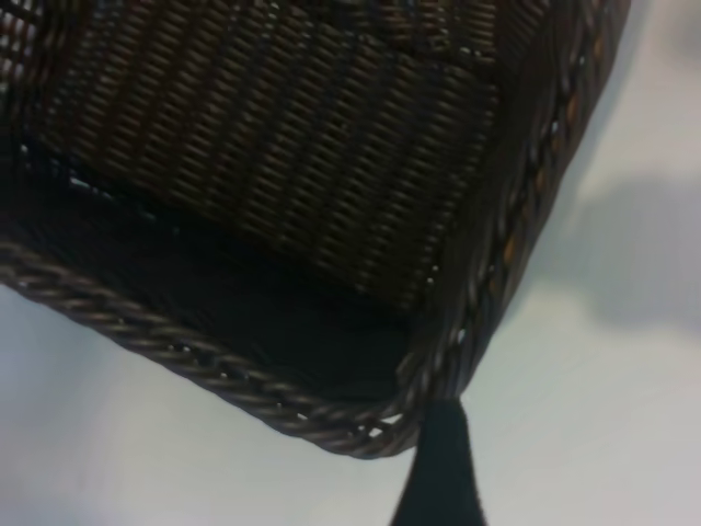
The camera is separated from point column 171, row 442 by 12.0 in.
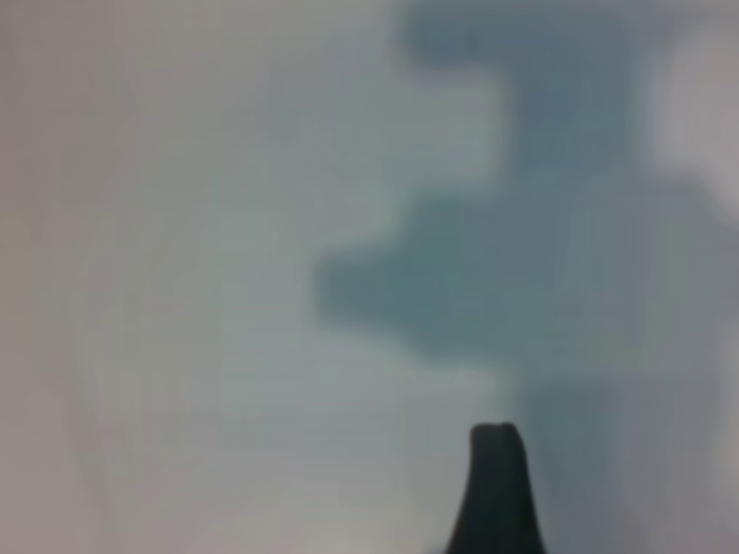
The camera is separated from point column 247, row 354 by 10.6 in.
